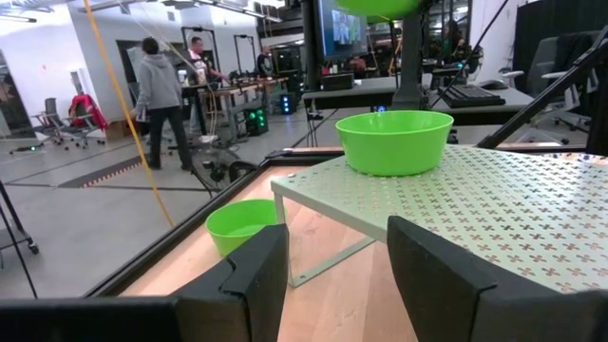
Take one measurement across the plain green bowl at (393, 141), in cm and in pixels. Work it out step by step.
Real size ≈ 10.0 cm
Opposite edges: (342, 143), (446, 143)
Size in the image = 446 - 342 = 104 px
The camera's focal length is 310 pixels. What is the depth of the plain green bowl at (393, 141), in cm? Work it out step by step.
Depth = focal length × real size / size in the image = 310 × 10.0 / 104 = 29.8 cm
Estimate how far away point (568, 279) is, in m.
0.143
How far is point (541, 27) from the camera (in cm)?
338.5
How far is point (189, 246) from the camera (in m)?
0.461
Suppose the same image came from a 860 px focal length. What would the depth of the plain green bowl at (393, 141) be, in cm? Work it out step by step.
Depth = focal length × real size / size in the image = 860 × 10.0 / 104 = 82.7 cm
